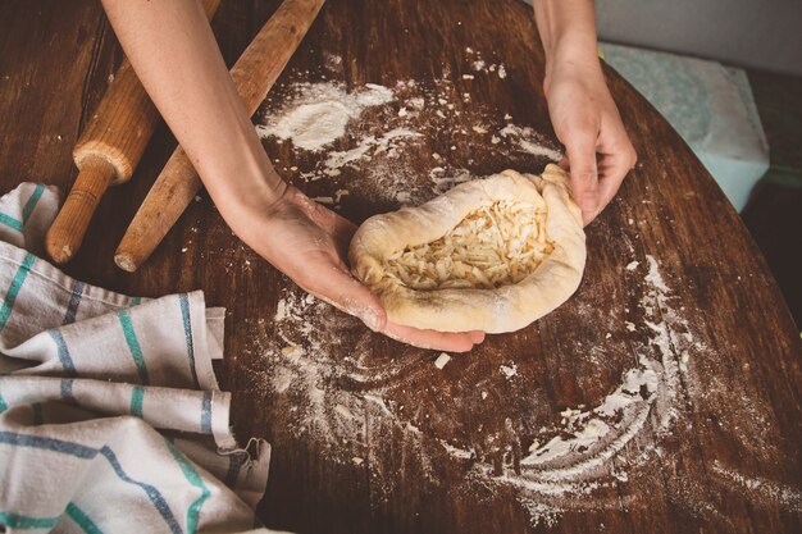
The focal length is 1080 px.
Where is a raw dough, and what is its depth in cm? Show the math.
Position in the image: (477, 255)
Opposite edges: (359, 278), (582, 232)
Size in the image = sqrt((582 - 359)^2 + (278 - 232)^2) = 228 px
Real size: about 17.5 cm
Distance from the camera = focal length * real size / size in the image = 1080 * 17.5 / 228 = 82.9 cm
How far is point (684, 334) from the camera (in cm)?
84.0
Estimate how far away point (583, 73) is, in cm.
89.8
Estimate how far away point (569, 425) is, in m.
0.781
